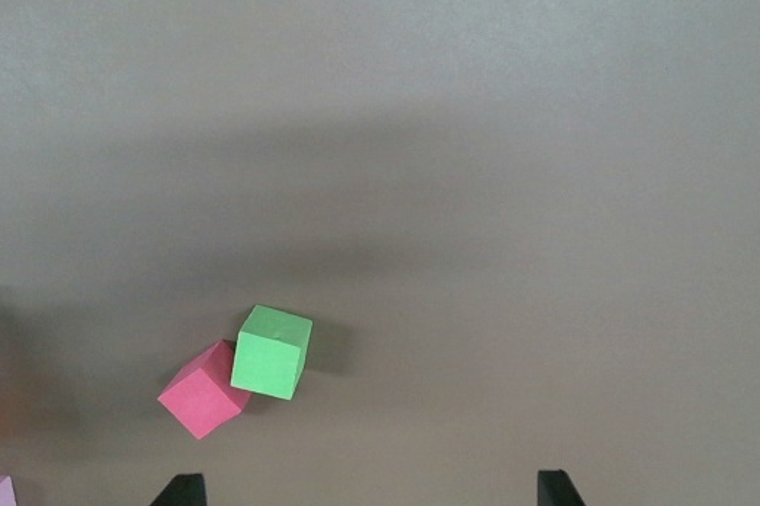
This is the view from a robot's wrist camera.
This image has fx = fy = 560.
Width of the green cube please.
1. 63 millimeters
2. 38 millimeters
1
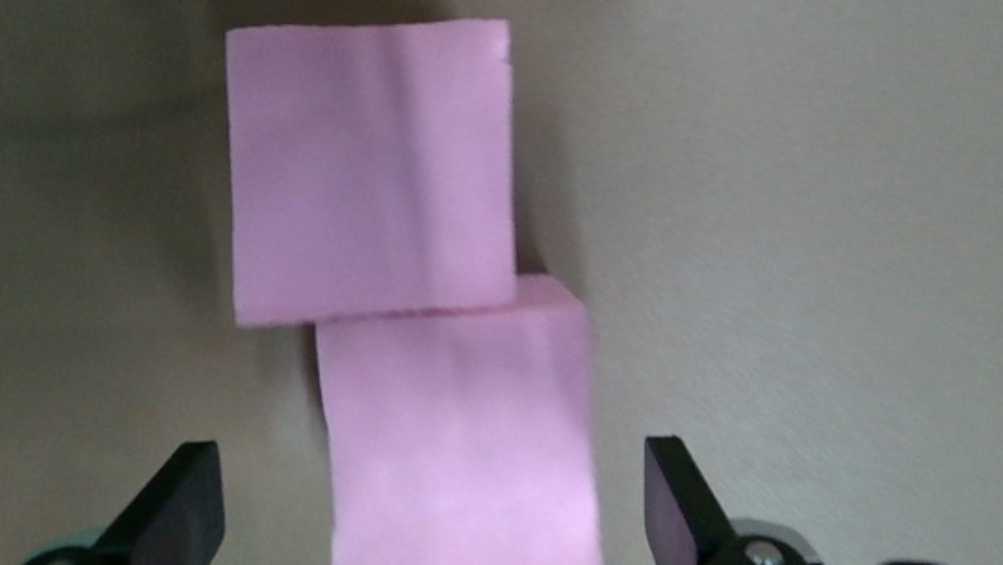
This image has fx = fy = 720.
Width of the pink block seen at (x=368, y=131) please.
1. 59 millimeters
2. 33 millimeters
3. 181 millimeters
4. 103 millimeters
1
